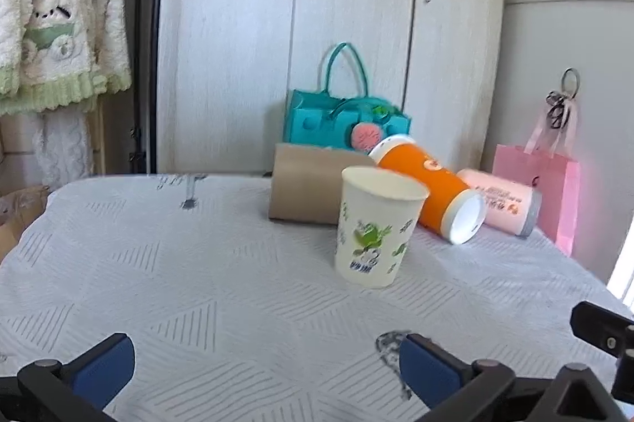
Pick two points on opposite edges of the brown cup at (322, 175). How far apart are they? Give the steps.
Physical span ≈ 7.7 cm
Endpoints: (317, 225), (325, 147)
Span in pixels = sqrt((325 - 317)^2 + (225 - 147)^2) = 78 px
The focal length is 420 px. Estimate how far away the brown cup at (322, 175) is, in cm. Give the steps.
Depth = focal length * physical span / span in pixels = 420 * 7.7 / 78 = 41.5 cm
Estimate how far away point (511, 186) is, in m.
0.437
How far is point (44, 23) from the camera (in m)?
0.594
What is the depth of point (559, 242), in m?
0.836
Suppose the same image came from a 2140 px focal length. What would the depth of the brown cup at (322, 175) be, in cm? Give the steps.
Depth = focal length * physical span / span in pixels = 2140 * 7.7 / 78 = 211.3 cm
